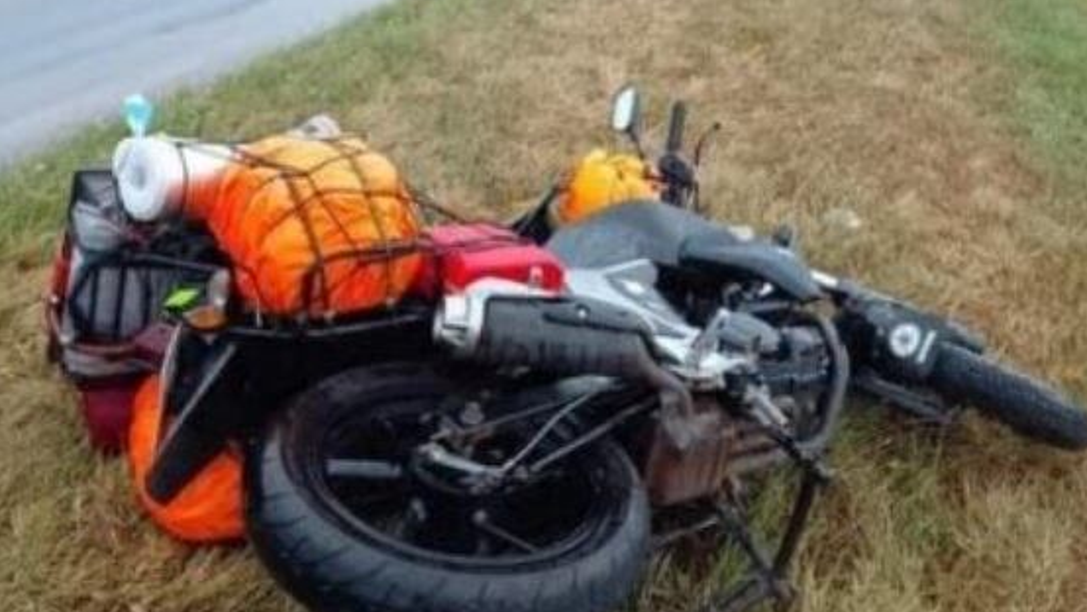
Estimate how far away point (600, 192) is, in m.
4.02
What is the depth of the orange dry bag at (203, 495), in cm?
282.0
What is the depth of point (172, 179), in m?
2.66
